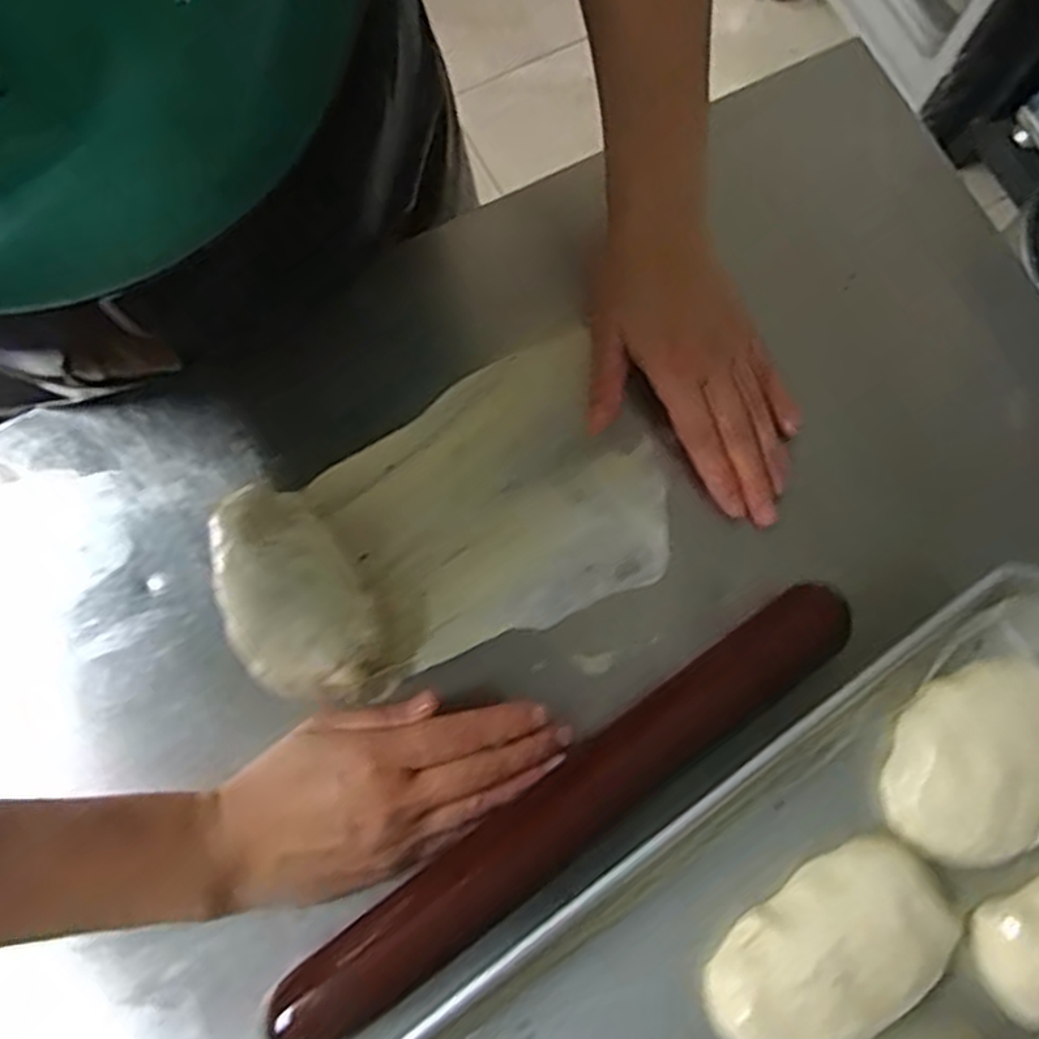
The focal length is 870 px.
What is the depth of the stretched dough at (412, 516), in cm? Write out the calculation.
Edge pixels: (225, 630), (656, 446)
Actual size ≈ 23.6 cm
Size in the image = sqrt((656 - 225)^2 + (630 - 446)^2) = 469 px
Depth = focal length * actual size / size in the image = 870 * 23.6 / 469 = 43.8 cm
